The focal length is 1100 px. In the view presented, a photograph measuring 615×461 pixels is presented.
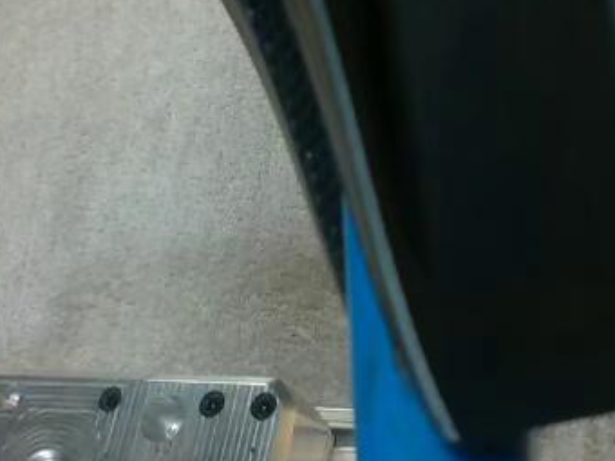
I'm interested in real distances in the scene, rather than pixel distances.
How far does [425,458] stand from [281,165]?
0.442m

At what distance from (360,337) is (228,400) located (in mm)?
321

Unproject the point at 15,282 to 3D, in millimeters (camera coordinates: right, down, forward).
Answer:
(-145, 27, 566)

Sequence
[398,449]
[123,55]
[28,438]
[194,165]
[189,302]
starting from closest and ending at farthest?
[398,449] → [28,438] → [189,302] → [194,165] → [123,55]

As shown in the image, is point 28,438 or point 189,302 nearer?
point 28,438

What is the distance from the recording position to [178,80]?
22.99 inches

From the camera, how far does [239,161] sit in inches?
21.19

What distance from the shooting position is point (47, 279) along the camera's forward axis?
0.558 m

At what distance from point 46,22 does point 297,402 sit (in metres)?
0.344

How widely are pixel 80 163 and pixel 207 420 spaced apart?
0.738 ft

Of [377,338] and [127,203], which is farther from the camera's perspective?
[127,203]

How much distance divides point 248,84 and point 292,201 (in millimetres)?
79

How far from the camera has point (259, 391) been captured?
400 mm

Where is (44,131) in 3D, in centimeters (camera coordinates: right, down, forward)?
(-14.0, -5.2, 61.2)

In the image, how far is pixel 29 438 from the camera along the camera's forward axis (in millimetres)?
437

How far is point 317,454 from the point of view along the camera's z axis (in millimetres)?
407

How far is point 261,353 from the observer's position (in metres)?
0.479

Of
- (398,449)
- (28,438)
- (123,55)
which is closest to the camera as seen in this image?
(398,449)

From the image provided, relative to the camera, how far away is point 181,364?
0.495 m

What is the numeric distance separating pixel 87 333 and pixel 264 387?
0.515 feet

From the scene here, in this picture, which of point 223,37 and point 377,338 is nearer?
point 377,338

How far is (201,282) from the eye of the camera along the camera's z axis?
51.3 centimetres

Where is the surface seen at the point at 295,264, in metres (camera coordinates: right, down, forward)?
(-0.005, 0.015, 0.494)
